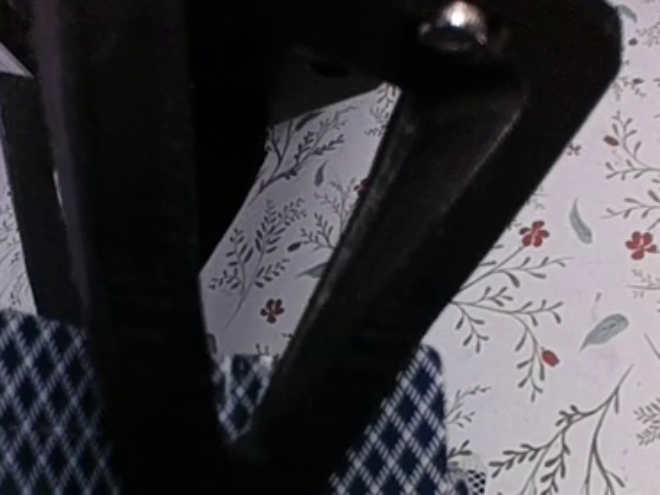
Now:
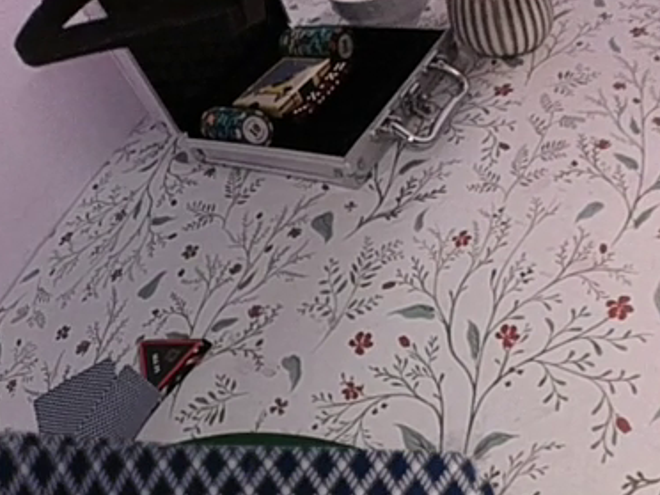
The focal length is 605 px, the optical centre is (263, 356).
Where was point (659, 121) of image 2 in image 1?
hidden
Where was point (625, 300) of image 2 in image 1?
[539, 225]
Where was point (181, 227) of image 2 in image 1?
hidden
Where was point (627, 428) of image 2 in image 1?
[554, 361]
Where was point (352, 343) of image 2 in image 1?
[263, 312]
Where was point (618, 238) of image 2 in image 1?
hidden
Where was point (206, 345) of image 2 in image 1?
hidden
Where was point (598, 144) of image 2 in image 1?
hidden
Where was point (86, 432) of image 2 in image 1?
hidden
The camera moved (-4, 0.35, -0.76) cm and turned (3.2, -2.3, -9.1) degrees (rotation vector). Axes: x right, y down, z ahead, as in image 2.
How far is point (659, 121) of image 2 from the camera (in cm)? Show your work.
Match in image 1: hidden, so can't triangulate
Estimated depth ≈ 37.9 cm
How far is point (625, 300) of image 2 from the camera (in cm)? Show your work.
Match in image 1: (539, 225)
Lens distortion: too large to triangulate
Estimated depth ≈ 32.3 cm
